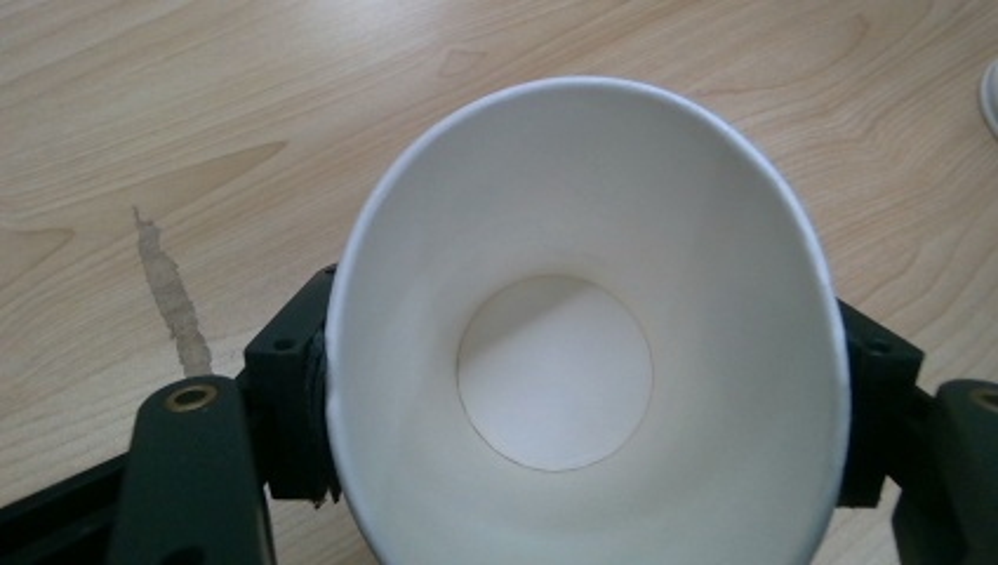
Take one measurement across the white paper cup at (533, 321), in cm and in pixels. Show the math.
Actual span ≈ 7.1 cm
Edges: (328, 321), (836, 321)
Span in pixels = 836 - 328 = 508 px
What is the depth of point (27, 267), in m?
0.156
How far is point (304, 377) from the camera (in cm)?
6.9
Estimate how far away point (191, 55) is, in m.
0.189
